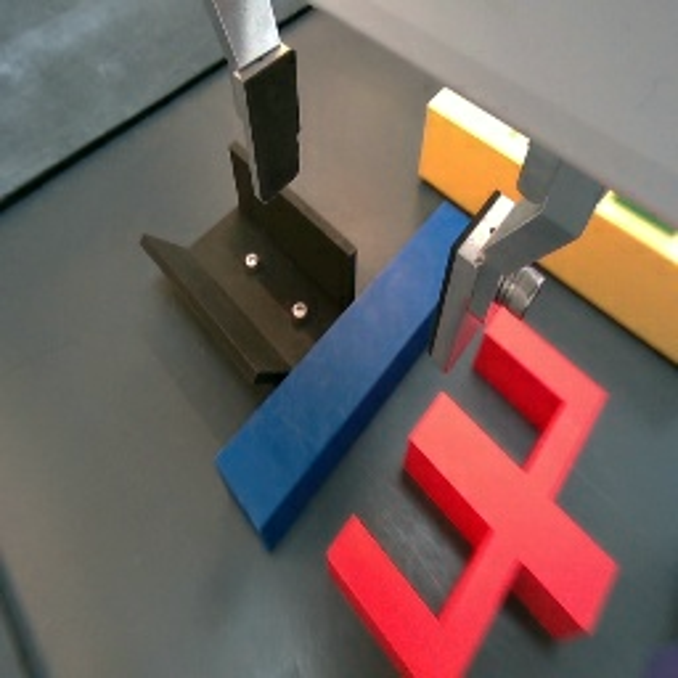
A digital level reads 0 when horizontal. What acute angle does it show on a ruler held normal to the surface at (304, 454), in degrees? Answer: 89
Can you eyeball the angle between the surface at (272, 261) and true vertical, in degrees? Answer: 90
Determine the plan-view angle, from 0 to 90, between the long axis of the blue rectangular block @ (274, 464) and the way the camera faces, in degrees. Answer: 44
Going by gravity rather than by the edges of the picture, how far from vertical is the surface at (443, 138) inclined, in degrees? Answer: 1
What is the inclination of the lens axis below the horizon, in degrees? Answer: 56
